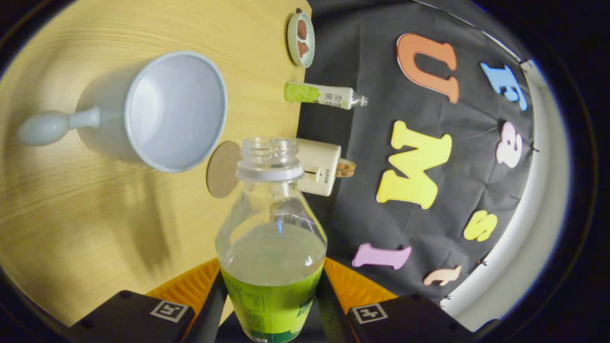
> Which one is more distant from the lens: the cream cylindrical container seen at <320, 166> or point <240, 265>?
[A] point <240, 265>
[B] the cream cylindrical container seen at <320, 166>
B
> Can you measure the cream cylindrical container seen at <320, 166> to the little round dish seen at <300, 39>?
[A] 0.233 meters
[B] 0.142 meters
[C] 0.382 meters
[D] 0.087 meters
C
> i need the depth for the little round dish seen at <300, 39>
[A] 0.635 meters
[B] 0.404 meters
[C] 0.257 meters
B
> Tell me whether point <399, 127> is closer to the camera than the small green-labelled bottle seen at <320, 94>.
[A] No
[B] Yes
A
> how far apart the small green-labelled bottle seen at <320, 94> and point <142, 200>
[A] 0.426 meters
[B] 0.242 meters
A
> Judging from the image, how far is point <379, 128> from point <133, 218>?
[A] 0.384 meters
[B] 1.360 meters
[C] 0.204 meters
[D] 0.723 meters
D
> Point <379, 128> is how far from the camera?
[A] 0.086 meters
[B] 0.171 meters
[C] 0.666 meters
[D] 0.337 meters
C
